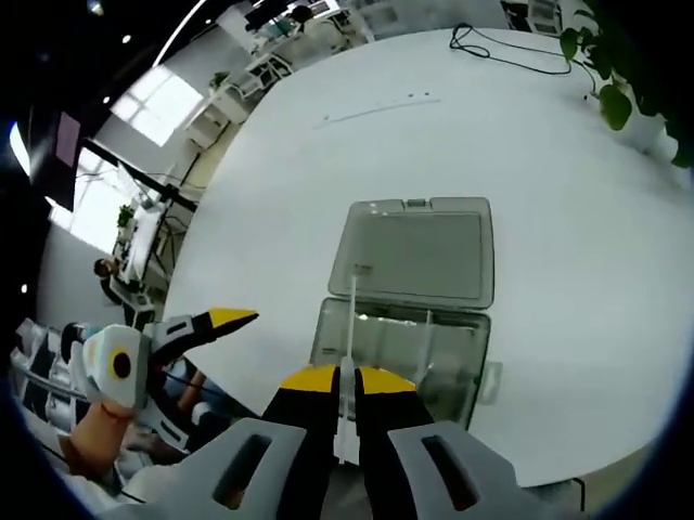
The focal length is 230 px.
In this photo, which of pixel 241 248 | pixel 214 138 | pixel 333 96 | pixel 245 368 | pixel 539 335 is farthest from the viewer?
pixel 214 138

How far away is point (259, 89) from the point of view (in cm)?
242.6

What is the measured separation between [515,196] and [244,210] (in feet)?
1.620

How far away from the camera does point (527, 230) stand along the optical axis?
0.195 meters

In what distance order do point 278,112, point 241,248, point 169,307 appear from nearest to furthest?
point 241,248
point 169,307
point 278,112

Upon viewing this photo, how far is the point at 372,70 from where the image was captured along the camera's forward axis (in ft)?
1.522

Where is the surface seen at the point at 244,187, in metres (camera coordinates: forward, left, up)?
(0.499, 0.253, 0.189)

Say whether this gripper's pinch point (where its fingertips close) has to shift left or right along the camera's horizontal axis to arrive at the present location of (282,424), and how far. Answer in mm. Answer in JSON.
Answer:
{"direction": "left", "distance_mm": 25}

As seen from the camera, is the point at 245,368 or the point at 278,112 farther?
the point at 278,112

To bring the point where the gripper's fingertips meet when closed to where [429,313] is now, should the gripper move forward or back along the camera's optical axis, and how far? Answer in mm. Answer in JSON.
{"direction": "forward", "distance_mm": 48}

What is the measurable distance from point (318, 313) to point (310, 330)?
0.024 meters

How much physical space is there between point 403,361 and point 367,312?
68 mm

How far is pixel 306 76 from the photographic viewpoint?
0.675m

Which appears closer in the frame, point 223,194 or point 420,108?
point 420,108

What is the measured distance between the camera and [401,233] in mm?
242

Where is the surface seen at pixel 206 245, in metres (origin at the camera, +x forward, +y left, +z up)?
(0.500, 0.357, 0.049)

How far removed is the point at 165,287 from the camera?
2046 mm

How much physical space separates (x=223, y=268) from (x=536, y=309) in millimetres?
511

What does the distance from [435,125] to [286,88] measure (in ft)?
2.454

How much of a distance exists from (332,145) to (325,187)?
10.8 cm

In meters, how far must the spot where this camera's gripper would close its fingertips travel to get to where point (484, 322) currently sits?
0.112

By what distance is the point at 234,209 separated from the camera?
483 mm

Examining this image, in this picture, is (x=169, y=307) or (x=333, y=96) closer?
(x=333, y=96)

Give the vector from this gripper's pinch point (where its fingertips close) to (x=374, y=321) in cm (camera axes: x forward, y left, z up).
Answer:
(12.0, -2.5, 0.0)

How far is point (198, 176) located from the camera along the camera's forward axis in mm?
3215

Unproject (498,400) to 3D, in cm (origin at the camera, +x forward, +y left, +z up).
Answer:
(15.7, -14.5, -13.1)

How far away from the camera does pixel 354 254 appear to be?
0.841 feet
